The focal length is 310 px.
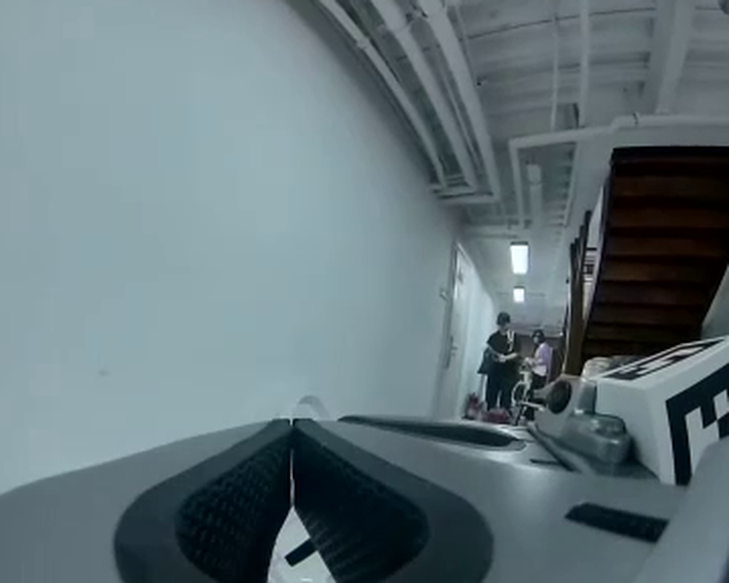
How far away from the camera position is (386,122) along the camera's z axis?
1.750 meters

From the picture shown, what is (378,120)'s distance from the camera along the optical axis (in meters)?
1.651

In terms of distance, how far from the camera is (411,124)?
1.951m

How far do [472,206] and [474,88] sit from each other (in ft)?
6.003

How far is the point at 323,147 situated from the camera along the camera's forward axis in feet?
3.903

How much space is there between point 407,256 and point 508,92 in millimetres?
1290

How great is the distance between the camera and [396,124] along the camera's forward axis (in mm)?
1896

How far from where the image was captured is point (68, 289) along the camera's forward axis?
434 millimetres

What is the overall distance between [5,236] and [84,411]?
0.401m

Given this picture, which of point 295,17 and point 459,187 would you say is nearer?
point 295,17

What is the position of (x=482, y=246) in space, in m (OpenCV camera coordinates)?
(1.512, -0.550, 3.929)

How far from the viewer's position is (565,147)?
85.02 inches

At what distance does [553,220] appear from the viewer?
319.8 centimetres

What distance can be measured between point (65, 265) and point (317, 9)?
1539mm

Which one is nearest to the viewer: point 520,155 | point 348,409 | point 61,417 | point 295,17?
point 61,417

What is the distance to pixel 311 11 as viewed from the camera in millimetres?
1086

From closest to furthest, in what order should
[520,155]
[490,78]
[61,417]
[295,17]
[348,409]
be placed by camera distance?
[61,417] < [295,17] < [348,409] < [490,78] < [520,155]

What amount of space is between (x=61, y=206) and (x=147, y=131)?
0.916ft

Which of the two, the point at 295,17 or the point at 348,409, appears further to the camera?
the point at 348,409

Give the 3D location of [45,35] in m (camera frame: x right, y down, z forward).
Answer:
(-0.632, -0.545, 0.290)

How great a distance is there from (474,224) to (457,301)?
97.5 centimetres

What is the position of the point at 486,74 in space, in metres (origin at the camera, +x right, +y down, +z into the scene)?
(0.822, -1.315, 1.665)

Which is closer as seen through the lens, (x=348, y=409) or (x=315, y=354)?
(x=315, y=354)
